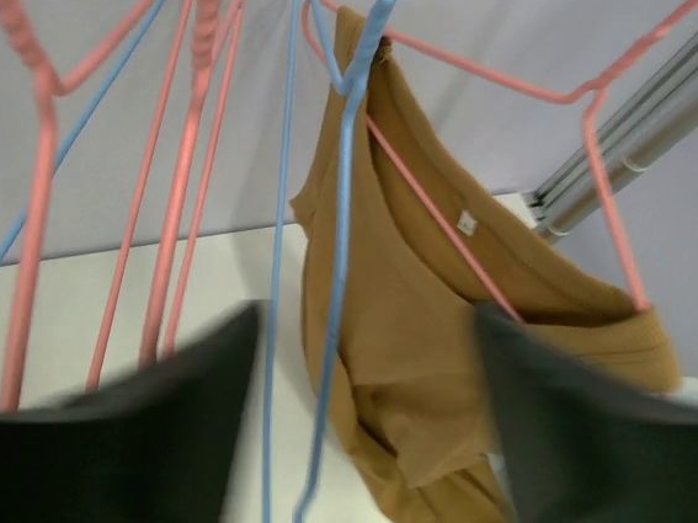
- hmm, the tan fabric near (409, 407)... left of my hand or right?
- right
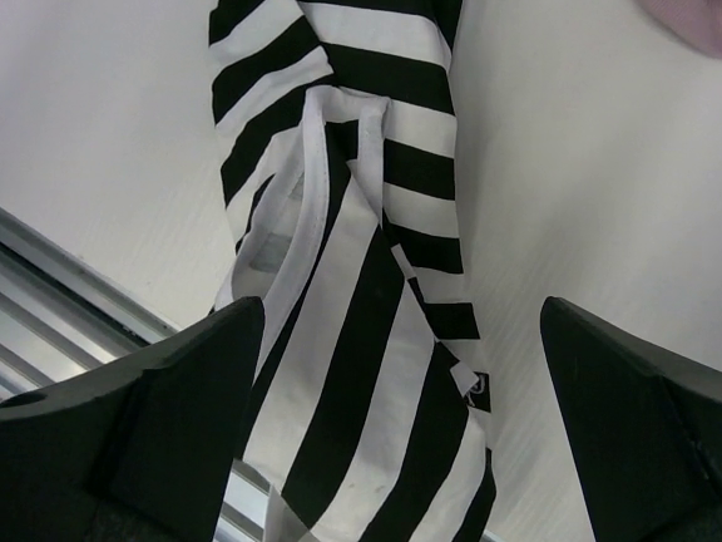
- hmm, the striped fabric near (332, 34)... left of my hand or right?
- left
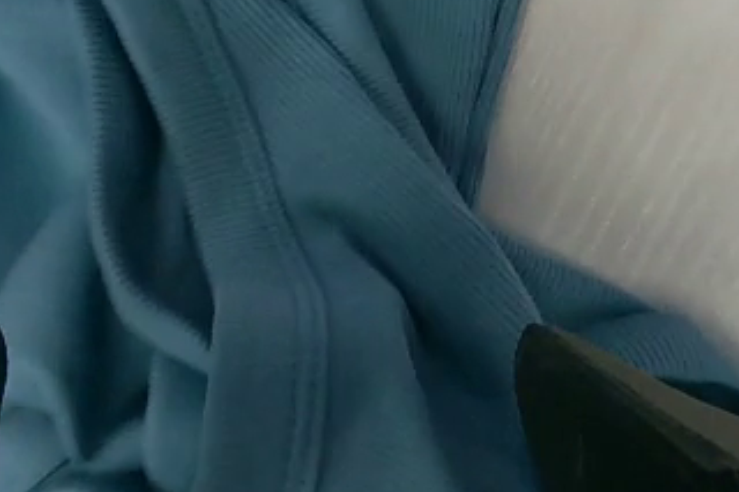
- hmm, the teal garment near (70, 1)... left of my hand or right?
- left
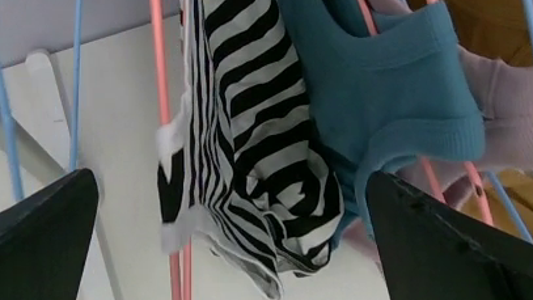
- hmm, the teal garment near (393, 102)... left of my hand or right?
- right
